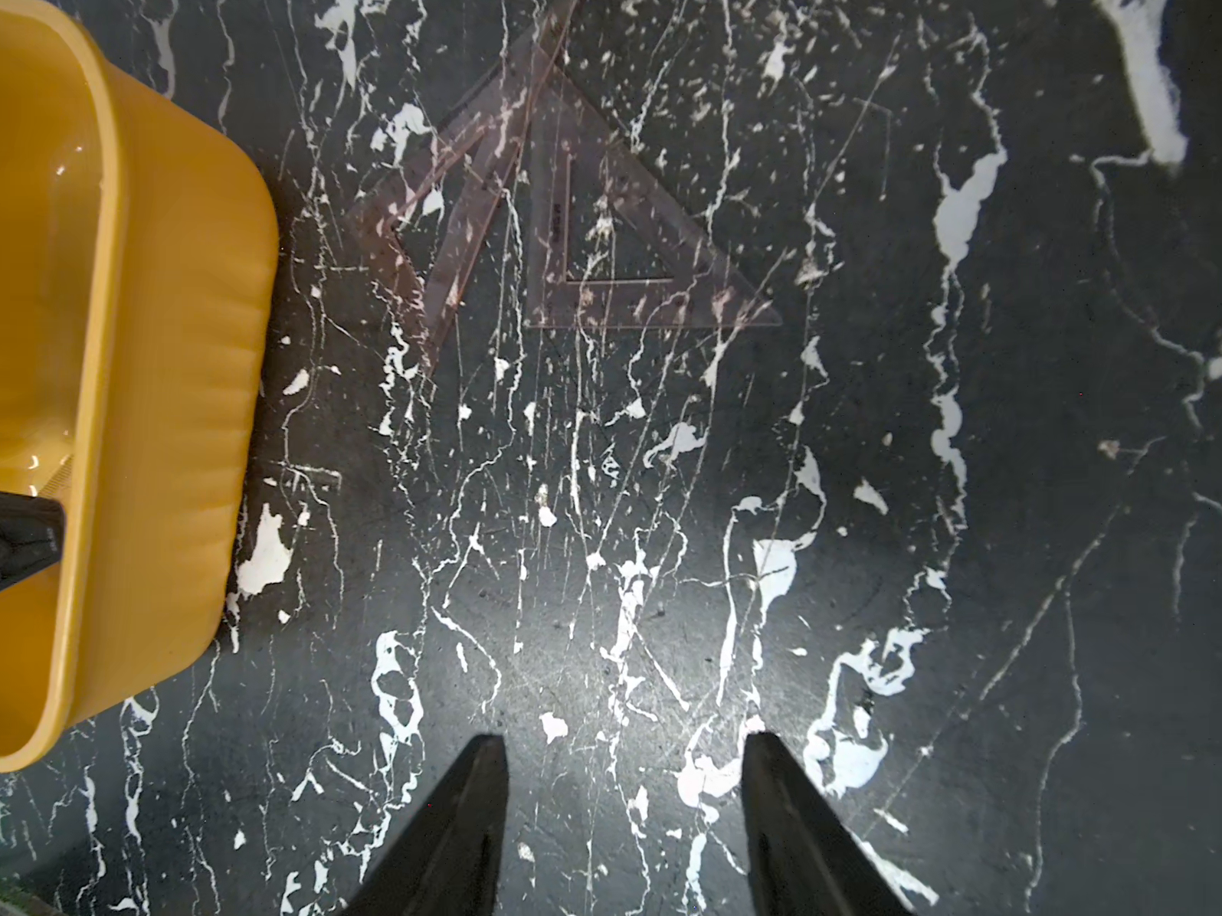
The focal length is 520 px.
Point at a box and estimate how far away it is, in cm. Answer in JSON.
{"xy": [173, 359], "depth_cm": 18.3}
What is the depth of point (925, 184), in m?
0.151
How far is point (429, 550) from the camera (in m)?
0.211
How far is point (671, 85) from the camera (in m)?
0.172
